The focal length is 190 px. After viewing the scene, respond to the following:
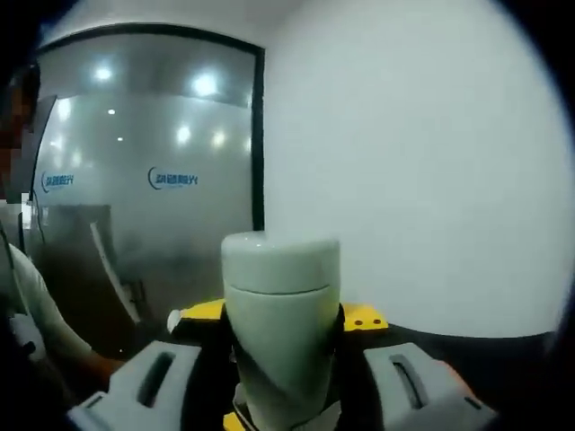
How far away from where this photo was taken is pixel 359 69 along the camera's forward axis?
50.3 centimetres

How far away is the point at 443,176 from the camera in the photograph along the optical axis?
354mm

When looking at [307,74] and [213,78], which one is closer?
[307,74]

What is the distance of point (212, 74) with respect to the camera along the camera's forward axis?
31.89 inches

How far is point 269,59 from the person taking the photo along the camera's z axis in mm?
945

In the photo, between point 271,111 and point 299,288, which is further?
point 271,111

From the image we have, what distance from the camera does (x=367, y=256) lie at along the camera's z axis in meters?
0.54

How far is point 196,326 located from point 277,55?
132.5 centimetres

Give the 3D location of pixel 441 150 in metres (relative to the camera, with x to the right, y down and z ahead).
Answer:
(0.405, -0.167, 0.349)

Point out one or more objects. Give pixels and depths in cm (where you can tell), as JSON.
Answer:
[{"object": "frosted glass partition", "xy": [145, 180]}, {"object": "blue printed logo", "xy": [174, 178], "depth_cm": 74.2}]

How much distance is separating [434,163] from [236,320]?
0.54 m

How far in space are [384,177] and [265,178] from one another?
2.042 ft

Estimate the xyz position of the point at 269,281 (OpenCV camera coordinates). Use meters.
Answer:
(-0.007, 0.027, 0.074)

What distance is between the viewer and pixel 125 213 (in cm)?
60.4

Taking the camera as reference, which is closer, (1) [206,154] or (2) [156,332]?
(2) [156,332]

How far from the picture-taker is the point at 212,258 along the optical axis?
2.804 ft

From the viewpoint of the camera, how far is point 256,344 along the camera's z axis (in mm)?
75

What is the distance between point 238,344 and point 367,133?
24.31 inches
